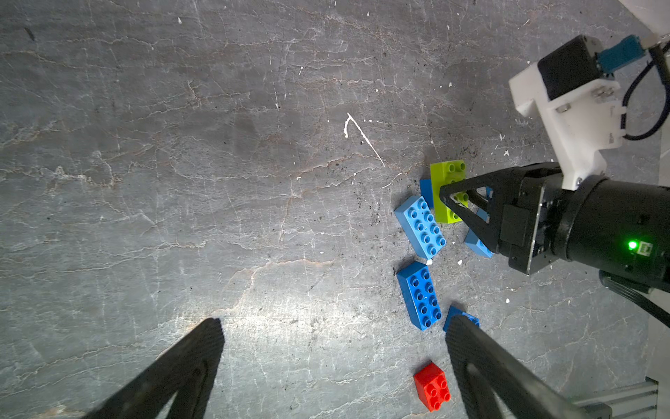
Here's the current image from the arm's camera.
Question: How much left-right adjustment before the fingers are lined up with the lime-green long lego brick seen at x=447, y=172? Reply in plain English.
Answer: Measured left/right from the fingertips, the lime-green long lego brick seen at x=447, y=172 sits 4.9 inches right.

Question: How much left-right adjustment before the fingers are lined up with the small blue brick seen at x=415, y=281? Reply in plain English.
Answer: Measured left/right from the fingertips, the small blue brick seen at x=415, y=281 sits 3.6 inches right.

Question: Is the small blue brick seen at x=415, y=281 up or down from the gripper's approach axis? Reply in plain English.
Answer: In the end effector's frame, the vertical direction toward the small blue brick seen at x=415, y=281 is down.

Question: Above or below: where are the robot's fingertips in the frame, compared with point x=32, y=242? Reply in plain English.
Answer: In the frame, the robot's fingertips are below point x=32, y=242.

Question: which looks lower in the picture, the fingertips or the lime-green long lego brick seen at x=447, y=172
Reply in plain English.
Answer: In the picture, the fingertips appear lower than the lime-green long lego brick seen at x=447, y=172.

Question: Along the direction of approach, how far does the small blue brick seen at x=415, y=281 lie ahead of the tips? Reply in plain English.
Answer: In the gripper's forward direction, the gap from the tips to the small blue brick seen at x=415, y=281 measures 5.3 inches.

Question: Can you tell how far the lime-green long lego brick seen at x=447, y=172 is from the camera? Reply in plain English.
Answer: The image puts the lime-green long lego brick seen at x=447, y=172 at a depth of 10.1 inches.

